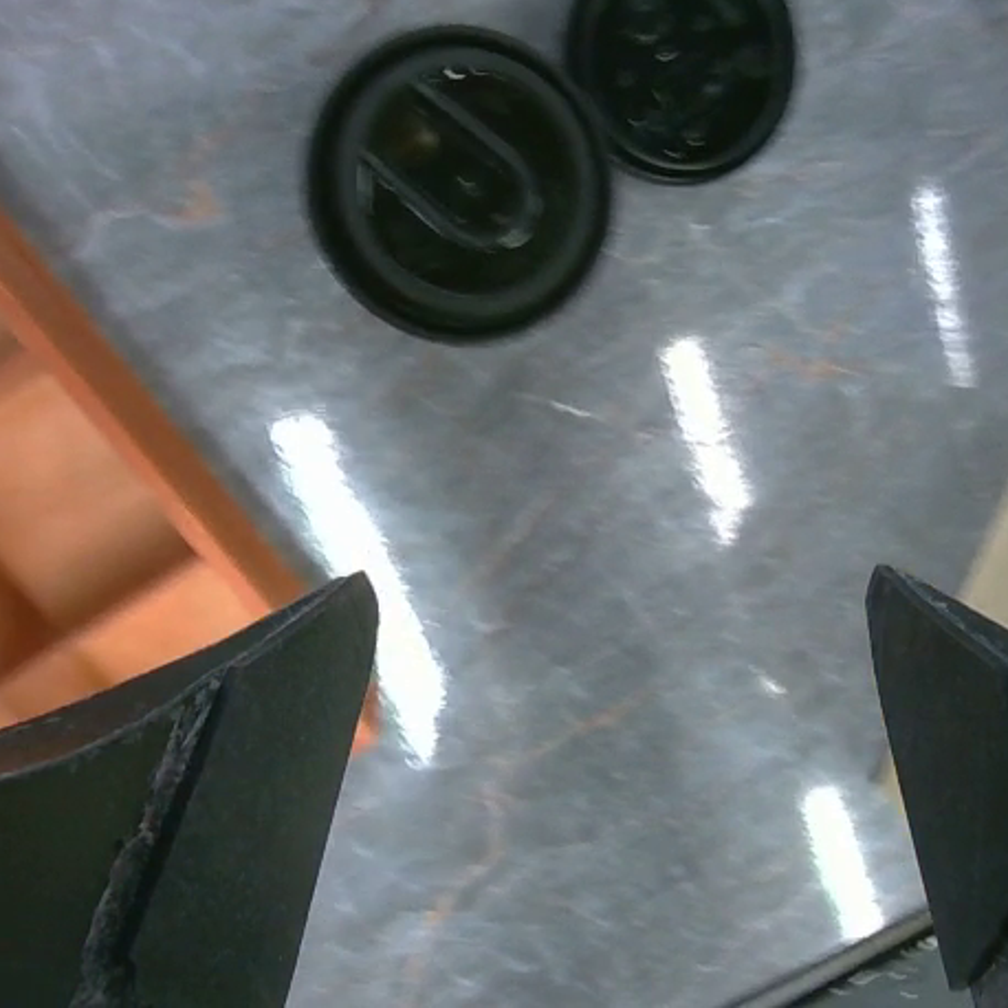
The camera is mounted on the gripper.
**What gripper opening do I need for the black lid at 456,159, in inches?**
3.3

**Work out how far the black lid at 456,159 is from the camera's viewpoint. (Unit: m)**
0.237

